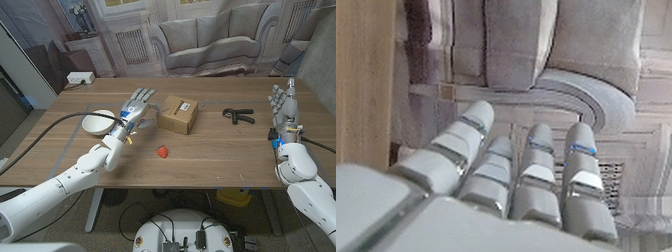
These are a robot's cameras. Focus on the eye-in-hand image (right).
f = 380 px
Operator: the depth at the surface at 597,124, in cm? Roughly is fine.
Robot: Close to 66cm.
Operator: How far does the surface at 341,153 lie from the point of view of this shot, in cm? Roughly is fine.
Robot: I'd estimate 52cm.
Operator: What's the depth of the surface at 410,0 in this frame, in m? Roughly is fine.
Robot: I'd say 0.66m.
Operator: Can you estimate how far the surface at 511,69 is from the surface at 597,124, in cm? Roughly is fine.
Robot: I get 17cm.
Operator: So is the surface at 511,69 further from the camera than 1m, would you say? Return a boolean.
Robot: false
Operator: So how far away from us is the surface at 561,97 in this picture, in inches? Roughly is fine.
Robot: Depth: 26in.
